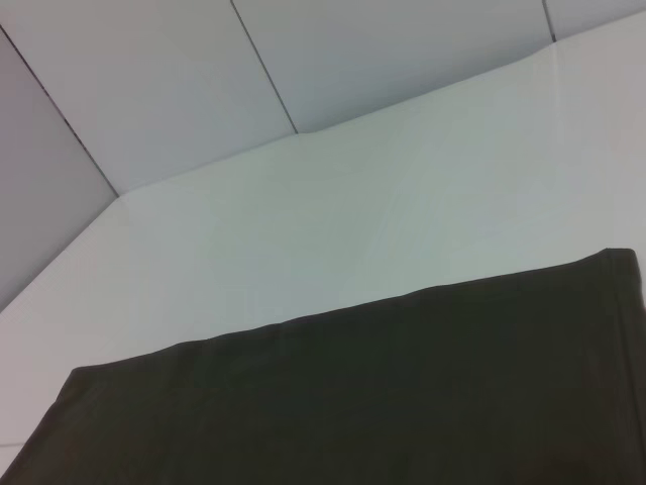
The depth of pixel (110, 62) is 98 cm.
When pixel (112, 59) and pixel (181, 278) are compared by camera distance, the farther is pixel (112, 59).
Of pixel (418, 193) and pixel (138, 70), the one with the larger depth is pixel (138, 70).
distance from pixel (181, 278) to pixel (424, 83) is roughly 43 cm
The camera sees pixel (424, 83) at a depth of 86 cm.
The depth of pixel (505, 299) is 42 cm.
